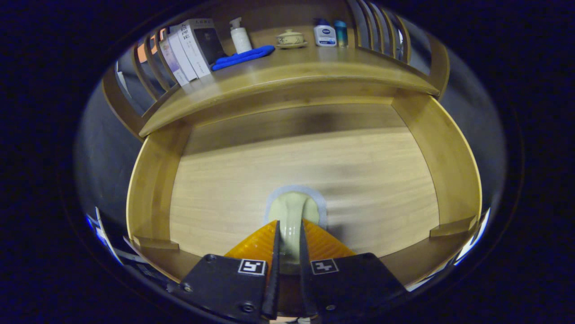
quick q: the table @ (287, 74) under 3.6 inches from the cam? Write 1 for yes and 0 for no.
=> 0
quick q: the surface at (186, 193) under 5 inches from the cam? Write 1 for yes and 0 for no.
=> 0
quick q: the surface at (373, 89) under 4 inches from the cam? Write 1 for yes and 0 for no.
=> 0
quick q: the surface at (334, 149) under 20 inches from the cam? Write 1 for yes and 0 for no.
=> 1
quick q: the surface at (271, 228) under 8 inches from the cam? Write 1 for yes and 0 for no.
=> 1
